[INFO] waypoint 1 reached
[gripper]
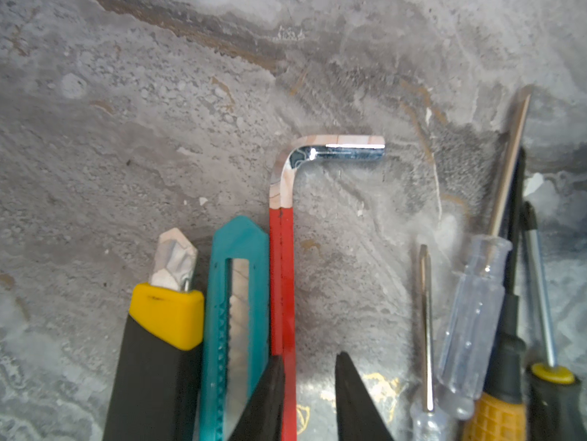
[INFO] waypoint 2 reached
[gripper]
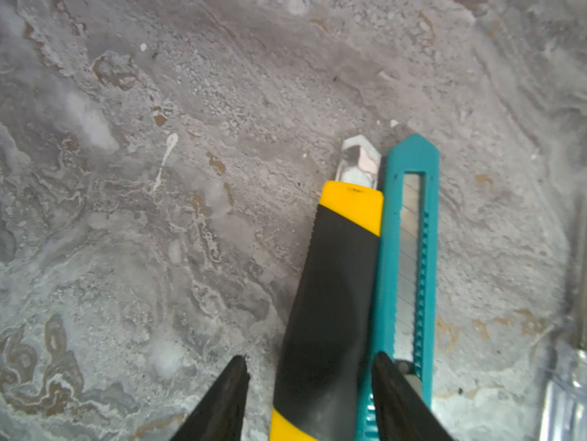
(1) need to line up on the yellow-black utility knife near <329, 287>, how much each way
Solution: 0.010 m right and 0.017 m up.
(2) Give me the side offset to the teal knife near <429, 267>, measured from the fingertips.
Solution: 0.056 m right.
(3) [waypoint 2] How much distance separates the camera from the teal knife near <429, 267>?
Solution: 0.112 m.
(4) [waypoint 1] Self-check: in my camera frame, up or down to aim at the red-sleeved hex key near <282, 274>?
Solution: Up.
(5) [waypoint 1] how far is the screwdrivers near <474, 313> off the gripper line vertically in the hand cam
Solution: 0.006 m up.
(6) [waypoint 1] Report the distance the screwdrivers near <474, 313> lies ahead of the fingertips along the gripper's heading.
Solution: 0.020 m.
